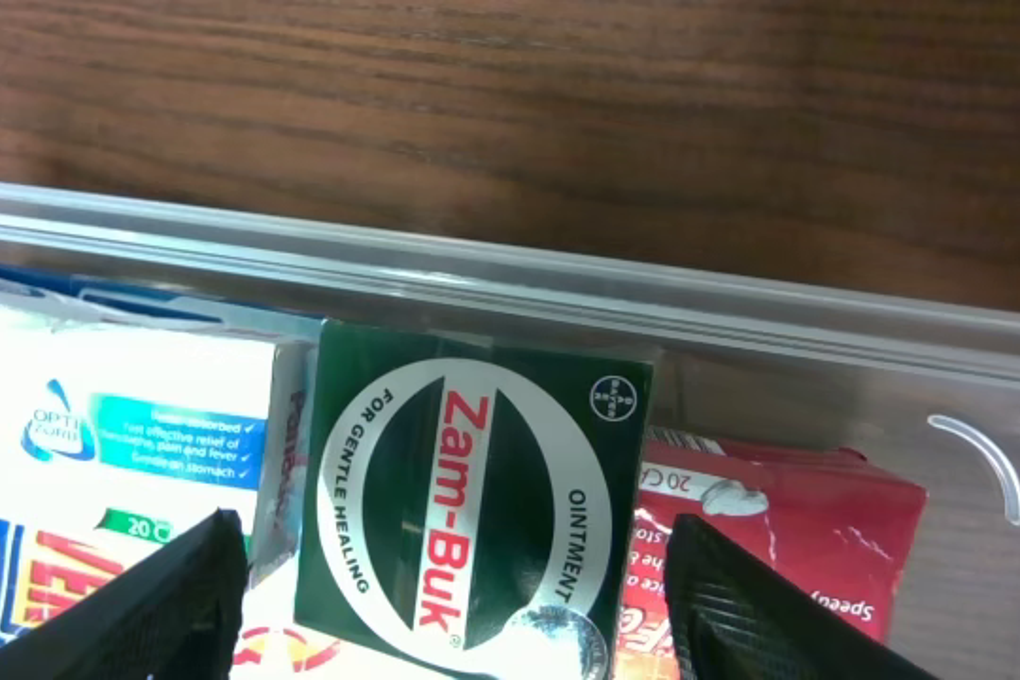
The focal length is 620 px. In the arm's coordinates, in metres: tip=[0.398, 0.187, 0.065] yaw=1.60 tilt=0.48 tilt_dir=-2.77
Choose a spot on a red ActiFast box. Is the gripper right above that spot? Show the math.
Red ActiFast box: at (811, 509)
Where the gripper would land: (467, 536)
Offset right in the image ≈ 0.064 m
Offset up in the image ≈ 0.003 m
Image right, in the arm's axes = (cos(yaw), sin(yaw)) = (cos(1.60), sin(1.60)) = (-0.029, 1.000)
Image up, in the arm's axes = (-sin(yaw), cos(yaw)) = (-1.000, -0.029)
Move = offset right * image right + offset up * image up = 0.064 * (-0.029, 1.000) + 0.003 * (-1.000, -0.029) = (-0.005, 0.064) m
Target = tip + move = (0.398, 0.187) + (-0.005, 0.064) = (0.393, 0.251) m
Distance to move = sqrt((-0.005)^2 + 0.064^2) = 0.064 m
Lined up (within 0.02 m)? 0.064 >= 0.02, so no
